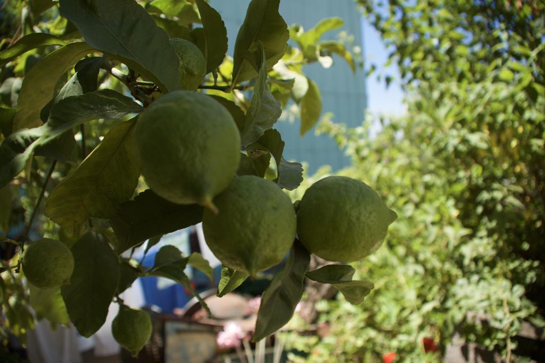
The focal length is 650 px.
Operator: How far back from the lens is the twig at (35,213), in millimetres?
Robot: It's roughly 499 millimetres from the lens.
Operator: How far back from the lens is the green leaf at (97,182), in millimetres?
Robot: It's roughly 427 millimetres from the lens.
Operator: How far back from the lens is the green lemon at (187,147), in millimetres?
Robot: It's roughly 323 millimetres from the lens.
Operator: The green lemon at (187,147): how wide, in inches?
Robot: Roughly 2.3 inches.
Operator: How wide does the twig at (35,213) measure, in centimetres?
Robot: Close to 0.3 centimetres.
